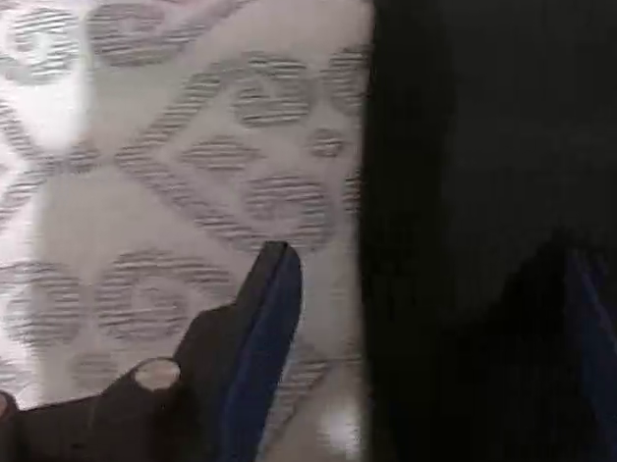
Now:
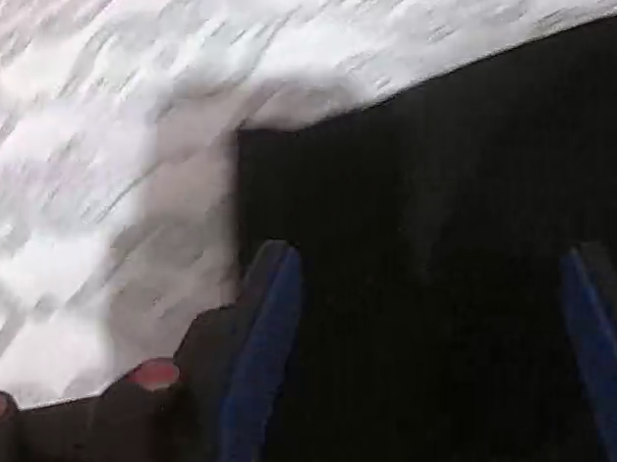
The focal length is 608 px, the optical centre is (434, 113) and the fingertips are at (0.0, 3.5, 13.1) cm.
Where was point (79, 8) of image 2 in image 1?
out of view
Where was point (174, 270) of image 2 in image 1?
[265, 132]
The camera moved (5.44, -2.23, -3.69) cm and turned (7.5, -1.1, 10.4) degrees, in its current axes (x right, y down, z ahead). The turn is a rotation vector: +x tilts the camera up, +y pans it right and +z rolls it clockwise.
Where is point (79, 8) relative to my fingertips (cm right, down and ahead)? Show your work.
In image 1: out of view, so can't triangulate
Depth by eye ≈ 26.1 cm
Right of the camera ≈ -17.7 cm
Down from the camera ≈ -5.2 cm
Offset = (right, down, depth) − fingertips = (-17.7, -5.2, 26.1) − (0.0, 3.5, 13.1) = (-17.7, -8.7, 13.0) cm
Is that point where the fingertips would close? no
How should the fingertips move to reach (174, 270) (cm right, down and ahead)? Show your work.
In image 1: (265, 132)
Lens distortion: too large to triangulate
Depth by eye ≈ 20.2 cm
Right of the camera ≈ -9.5 cm
Down from the camera ≈ 5.7 cm
Offset = (right, down, depth) − fingertips = (-9.5, 5.7, 20.2) − (0.0, 3.5, 13.1) = (-9.5, 2.2, 7.1) cm
Is that point where the fingertips would close? no
